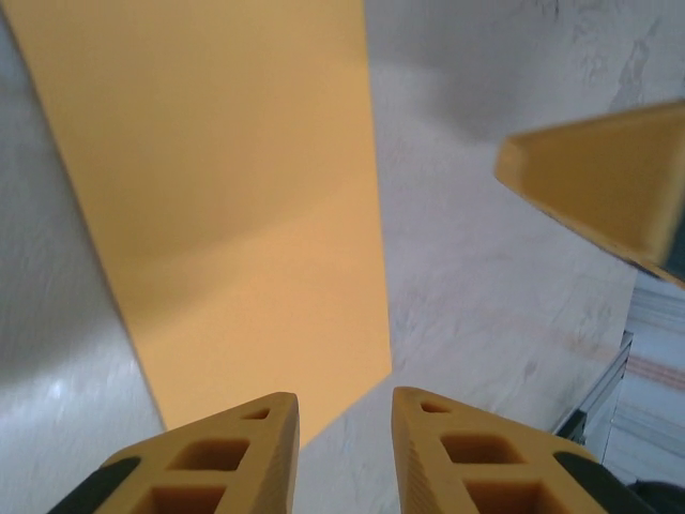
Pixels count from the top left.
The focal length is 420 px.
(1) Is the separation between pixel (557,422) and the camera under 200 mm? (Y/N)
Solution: N
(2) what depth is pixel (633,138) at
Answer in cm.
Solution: Its depth is about 10 cm.
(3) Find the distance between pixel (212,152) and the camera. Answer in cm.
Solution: Pixel (212,152) sits about 11 cm away.
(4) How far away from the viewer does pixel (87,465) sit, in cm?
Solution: 11 cm.
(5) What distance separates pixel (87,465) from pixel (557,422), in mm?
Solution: Just about 461 mm.
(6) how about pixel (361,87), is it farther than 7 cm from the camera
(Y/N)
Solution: Y
